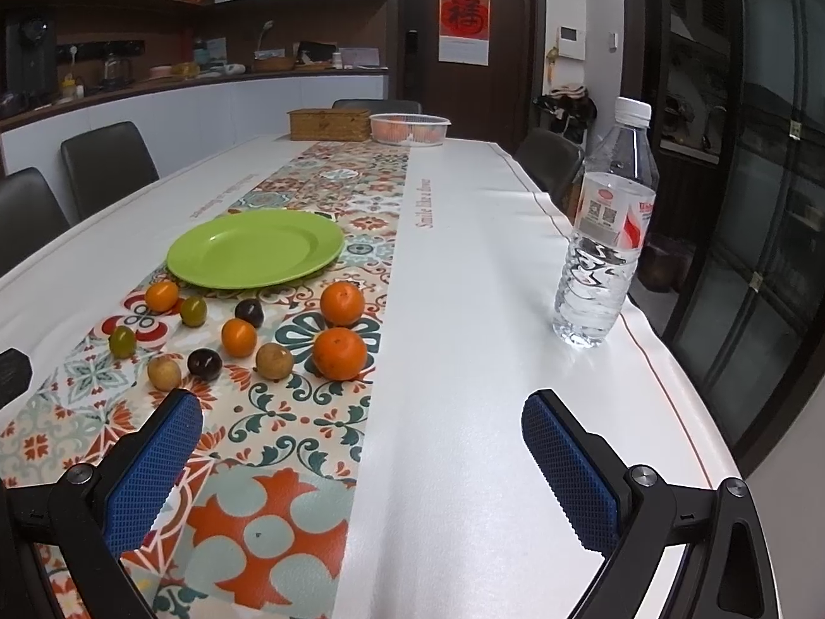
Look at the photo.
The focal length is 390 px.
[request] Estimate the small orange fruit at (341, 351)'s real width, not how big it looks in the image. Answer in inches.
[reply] about 1.6 in
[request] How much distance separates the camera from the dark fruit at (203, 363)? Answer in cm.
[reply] about 27.2 cm
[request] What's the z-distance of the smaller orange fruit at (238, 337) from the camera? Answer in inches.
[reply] about 11.7 in
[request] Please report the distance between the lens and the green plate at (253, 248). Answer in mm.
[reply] about 479 mm
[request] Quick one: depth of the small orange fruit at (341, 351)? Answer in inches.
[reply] about 10.9 in
